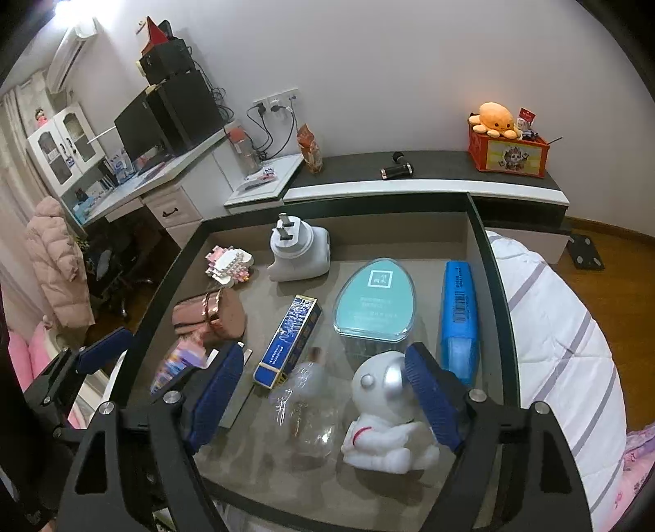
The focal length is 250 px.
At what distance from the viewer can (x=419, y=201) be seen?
19.6 cm

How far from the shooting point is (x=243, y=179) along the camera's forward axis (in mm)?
1176

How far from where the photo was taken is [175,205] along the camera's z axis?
3.008 feet

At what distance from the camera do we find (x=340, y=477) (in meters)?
0.124

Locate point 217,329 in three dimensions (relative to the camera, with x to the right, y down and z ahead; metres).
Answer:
(-0.081, 0.038, 0.180)

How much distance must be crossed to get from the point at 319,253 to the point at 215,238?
0.462ft

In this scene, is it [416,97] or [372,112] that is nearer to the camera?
[416,97]

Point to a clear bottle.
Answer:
[305,405]

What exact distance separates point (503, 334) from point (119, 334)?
0.265 m

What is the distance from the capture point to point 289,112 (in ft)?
3.293

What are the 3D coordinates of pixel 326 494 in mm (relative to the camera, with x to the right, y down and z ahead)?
(2, 136, 118)

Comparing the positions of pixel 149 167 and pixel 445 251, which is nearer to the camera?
pixel 445 251

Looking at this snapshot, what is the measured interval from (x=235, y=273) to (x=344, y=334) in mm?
143

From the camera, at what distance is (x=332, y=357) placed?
0.597 feet

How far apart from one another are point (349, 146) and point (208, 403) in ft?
4.070

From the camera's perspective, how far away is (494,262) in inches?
5.11

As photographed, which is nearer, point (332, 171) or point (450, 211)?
point (450, 211)

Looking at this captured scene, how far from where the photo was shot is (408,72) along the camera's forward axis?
2.383 feet
